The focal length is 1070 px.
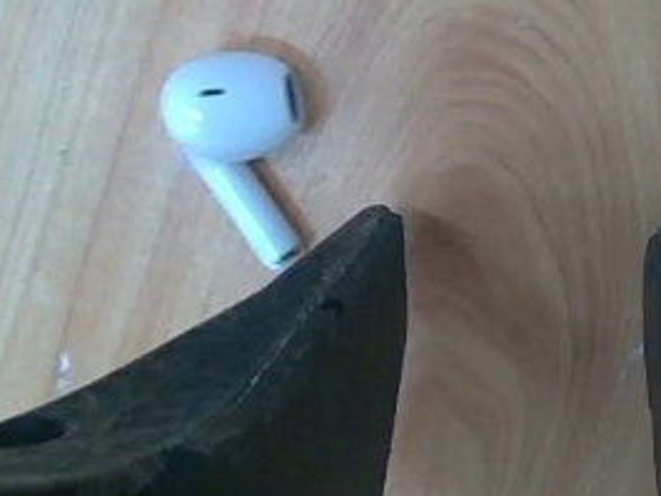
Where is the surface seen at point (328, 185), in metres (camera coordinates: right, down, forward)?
(0.000, -0.009, 0.158)

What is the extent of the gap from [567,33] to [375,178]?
0.035 meters

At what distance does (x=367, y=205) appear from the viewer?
0.517 feet

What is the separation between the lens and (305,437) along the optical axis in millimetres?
99

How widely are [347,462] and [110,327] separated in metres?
0.068

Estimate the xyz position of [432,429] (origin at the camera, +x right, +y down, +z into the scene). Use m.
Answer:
(0.016, 0.027, 0.165)

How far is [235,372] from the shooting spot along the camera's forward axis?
0.323ft

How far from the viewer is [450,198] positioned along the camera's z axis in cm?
15.4

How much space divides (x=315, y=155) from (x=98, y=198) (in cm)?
3.4

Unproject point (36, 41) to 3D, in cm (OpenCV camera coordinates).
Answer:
(-4.2, -3.0, 16.5)

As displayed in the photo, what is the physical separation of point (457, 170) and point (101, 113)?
5.3 cm

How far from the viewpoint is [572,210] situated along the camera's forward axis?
0.490 feet

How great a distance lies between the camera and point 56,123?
0.549ft

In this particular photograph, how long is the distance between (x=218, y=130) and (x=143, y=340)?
4.1 cm

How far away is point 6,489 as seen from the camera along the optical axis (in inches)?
1.99

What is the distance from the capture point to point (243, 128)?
148 millimetres

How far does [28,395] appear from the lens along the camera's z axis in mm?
182
